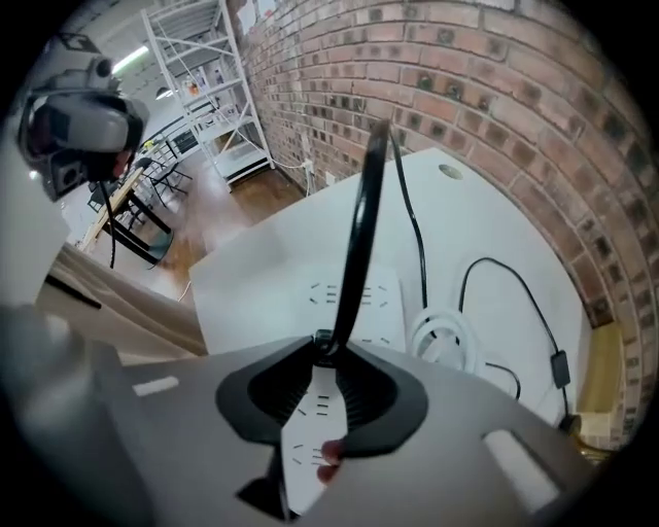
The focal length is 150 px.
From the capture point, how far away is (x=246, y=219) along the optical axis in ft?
4.428

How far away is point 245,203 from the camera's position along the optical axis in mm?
1460

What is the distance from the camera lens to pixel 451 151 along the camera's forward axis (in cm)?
28.8

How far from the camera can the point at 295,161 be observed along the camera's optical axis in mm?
1130

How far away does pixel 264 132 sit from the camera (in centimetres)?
129.7

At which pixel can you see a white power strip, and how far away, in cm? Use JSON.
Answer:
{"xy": [383, 293], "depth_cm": 12.7}

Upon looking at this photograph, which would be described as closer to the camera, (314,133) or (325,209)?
(325,209)

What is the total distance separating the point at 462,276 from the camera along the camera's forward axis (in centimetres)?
15.7

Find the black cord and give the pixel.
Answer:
(360, 226)

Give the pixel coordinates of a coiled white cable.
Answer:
(442, 337)

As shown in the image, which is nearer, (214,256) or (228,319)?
(228,319)

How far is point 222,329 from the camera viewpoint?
14.6 centimetres

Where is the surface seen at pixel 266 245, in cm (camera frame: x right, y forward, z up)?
(-8.1, 19.3, 2.3)

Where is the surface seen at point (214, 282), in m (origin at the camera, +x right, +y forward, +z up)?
(-0.145, 0.172, -0.025)

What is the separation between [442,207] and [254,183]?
6.309 ft

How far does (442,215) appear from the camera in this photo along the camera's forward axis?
0.663 ft

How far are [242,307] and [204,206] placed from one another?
84.29 inches

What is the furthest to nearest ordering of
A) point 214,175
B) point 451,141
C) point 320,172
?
point 214,175 → point 320,172 → point 451,141

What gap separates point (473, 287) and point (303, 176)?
131.6 cm

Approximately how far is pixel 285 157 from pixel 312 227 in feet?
4.750
